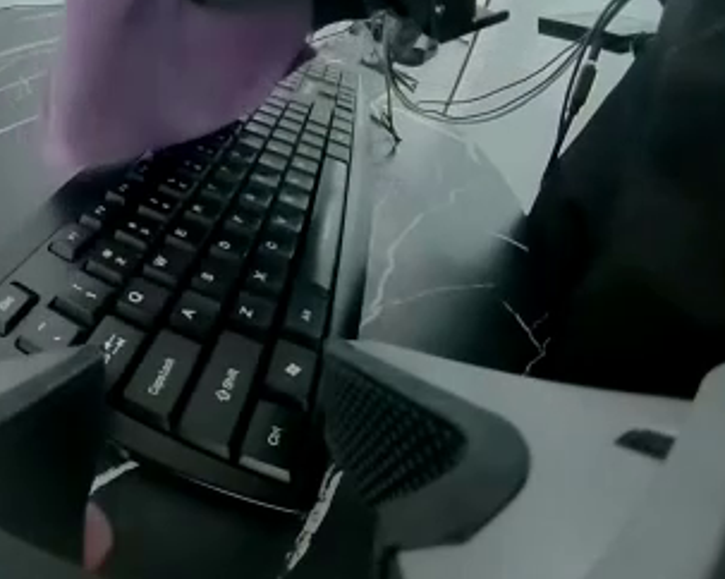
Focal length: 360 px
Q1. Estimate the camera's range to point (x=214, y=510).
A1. 10.5 cm

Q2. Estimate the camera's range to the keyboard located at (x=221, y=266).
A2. 13.6 cm

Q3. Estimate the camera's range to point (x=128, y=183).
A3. 13.8 cm

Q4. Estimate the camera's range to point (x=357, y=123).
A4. 29.5 cm

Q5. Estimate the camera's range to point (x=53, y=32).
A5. 26.4 cm

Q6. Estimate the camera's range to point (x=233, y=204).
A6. 16.4 cm

